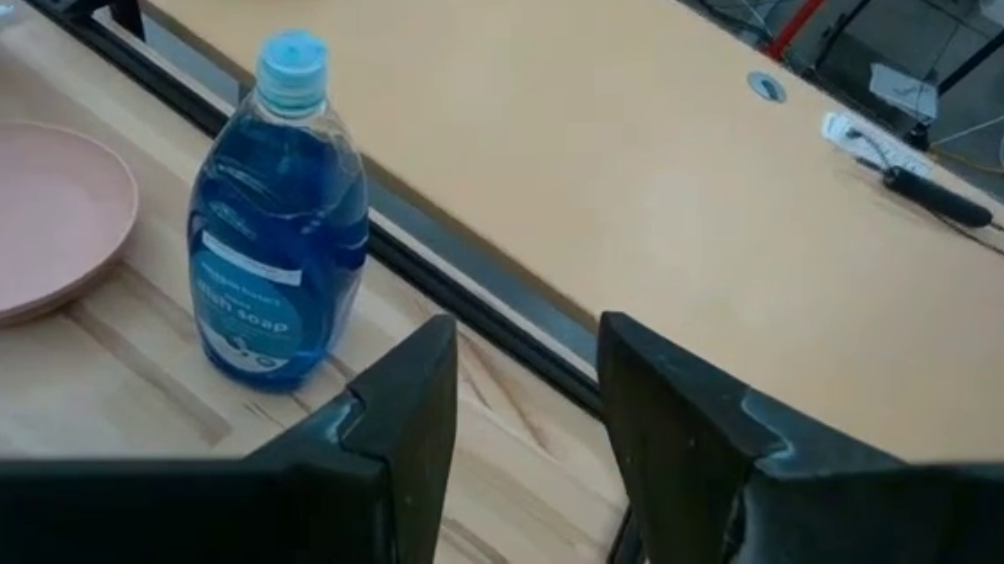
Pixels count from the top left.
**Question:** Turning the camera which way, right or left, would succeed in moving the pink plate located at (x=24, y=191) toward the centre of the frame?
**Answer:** left

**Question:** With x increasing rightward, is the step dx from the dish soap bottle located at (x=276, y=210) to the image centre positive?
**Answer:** yes

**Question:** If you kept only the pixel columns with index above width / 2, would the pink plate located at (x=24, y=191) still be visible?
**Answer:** no

